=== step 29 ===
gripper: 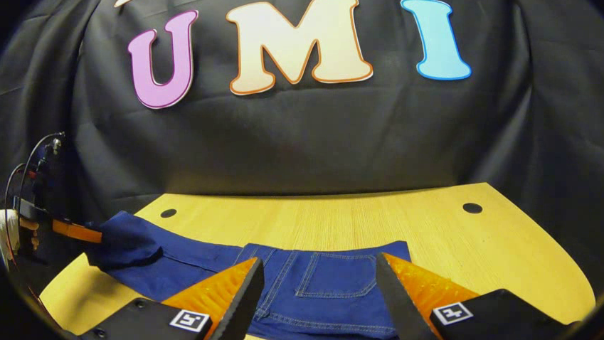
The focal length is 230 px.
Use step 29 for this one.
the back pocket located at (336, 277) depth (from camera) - 0.32 m
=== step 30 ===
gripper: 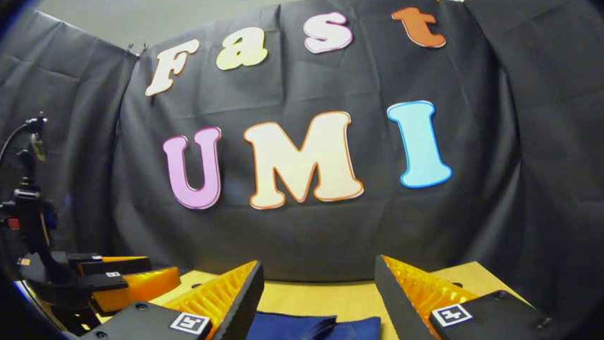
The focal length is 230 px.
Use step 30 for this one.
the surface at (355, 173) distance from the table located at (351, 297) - 0.44 m
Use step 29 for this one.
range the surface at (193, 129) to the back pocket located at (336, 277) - 0.58 m
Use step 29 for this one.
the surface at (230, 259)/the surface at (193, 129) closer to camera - The surface at (230, 259)
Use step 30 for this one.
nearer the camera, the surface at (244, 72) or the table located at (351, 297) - The table located at (351, 297)
